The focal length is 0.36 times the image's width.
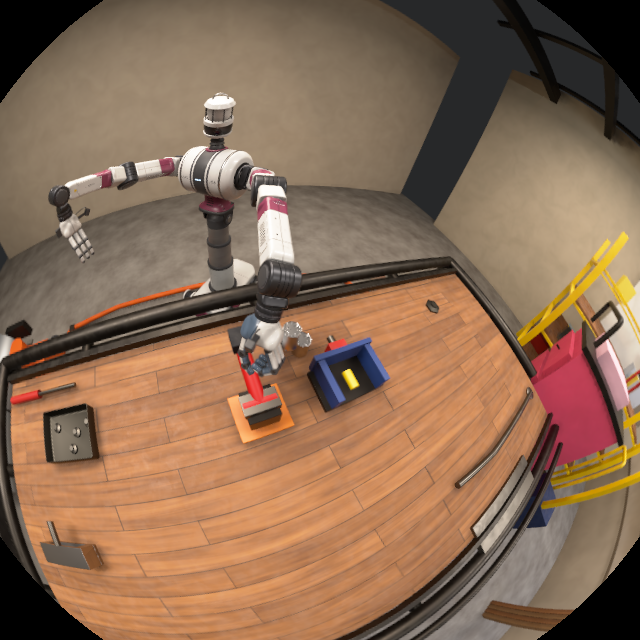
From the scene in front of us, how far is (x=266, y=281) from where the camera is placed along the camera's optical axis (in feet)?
1.372

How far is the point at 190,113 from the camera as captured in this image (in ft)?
6.658

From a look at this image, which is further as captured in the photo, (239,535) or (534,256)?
(534,256)

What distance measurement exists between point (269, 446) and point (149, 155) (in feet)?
13.356

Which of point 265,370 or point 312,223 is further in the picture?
point 312,223

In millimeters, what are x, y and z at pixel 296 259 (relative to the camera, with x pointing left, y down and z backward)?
(272, -700, -2625)

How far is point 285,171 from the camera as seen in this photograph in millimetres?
3638

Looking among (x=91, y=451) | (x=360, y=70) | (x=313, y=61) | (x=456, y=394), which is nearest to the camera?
(x=91, y=451)

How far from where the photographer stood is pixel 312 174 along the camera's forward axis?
3.917 m

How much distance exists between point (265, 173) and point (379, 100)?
14.545 feet

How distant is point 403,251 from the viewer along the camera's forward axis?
11.010ft

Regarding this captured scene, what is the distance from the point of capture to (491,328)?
4.318 ft

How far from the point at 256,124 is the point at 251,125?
0.082m

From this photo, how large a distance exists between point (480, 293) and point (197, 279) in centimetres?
264.1

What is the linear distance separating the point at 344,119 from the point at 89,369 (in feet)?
15.658

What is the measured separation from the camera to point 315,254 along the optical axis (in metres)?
2.761

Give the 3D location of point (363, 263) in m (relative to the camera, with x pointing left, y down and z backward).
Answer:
(-0.557, -0.723, -2.885)

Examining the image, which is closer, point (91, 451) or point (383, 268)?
point (91, 451)

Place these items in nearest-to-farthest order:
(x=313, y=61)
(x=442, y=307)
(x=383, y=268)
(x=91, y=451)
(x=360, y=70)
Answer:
(x=91, y=451), (x=442, y=307), (x=383, y=268), (x=313, y=61), (x=360, y=70)

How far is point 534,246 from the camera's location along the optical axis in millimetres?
2667

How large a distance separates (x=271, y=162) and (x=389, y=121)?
2577mm

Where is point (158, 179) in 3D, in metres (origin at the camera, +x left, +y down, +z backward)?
(2.583, -2.247, -2.610)

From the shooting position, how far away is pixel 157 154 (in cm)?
227.5
